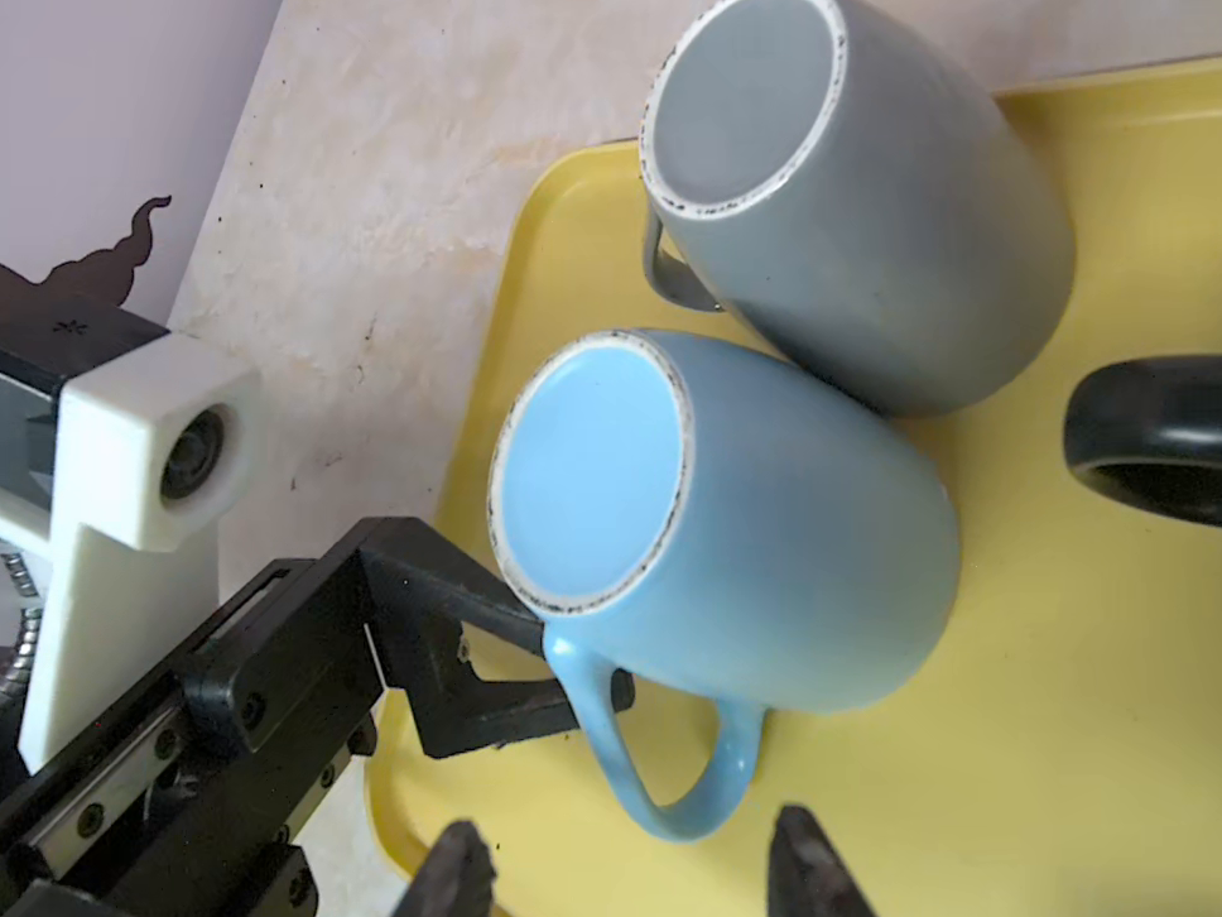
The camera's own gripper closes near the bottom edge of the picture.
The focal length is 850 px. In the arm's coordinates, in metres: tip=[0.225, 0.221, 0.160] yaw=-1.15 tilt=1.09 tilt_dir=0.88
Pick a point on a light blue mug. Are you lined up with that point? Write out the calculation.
Light blue mug: at (703, 521)
Spot straight below the gripper: (1037, 850)
Gap right in the picture: about -0.022 m
Gap up in the picture: about 0.054 m
Picture right, in the arm's axes = (cos(yaw), sin(yaw)) = (cos(-1.15), sin(-1.15)) = (0.408, -0.913)
Picture up, in the arm's axes = (-sin(yaw), cos(yaw)) = (0.913, 0.408)
Move = gap right * picture right + gap up * picture up = -0.022 * (0.408, -0.913) + 0.054 * (0.913, 0.408) = (0.040, 0.042) m
Goal = tip + move = (0.225, 0.221) + (0.040, 0.042) = (0.265, 0.263) m
Distance to move = sqrt(0.040^2 + 0.042^2) = 0.058 m
Lined up (within 0.02 m)? 0.058 >= 0.02, so no
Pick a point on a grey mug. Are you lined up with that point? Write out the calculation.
Grey mug: at (848, 205)
Spot straight below the gripper: (1037, 850)
Gap right in the picture: about 0.013 m, ignoring height (the point only appears left of the landing spot because of the viewpoint)
Gap up in the picture: about 0.109 m
Picture right, in the arm's axes = (cos(yaw), sin(yaw)) = (cos(-1.15), sin(-1.15)) = (0.408, -0.913)
Picture up, in the arm's axes = (-sin(yaw), cos(yaw)) = (0.913, 0.408)
Move = gap right * picture right + gap up * picture up = 0.013 * (0.408, -0.913) + 0.109 * (0.913, 0.408) = (0.105, 0.033) m
Goal = tip + move = (0.225, 0.221) + (0.105, 0.033) = (0.330, 0.254) m
Distance to move = sqrt(0.105^2 + 0.033^2) = 0.110 m
Lined up (within 0.02 m)? 0.110 >= 0.02, so no
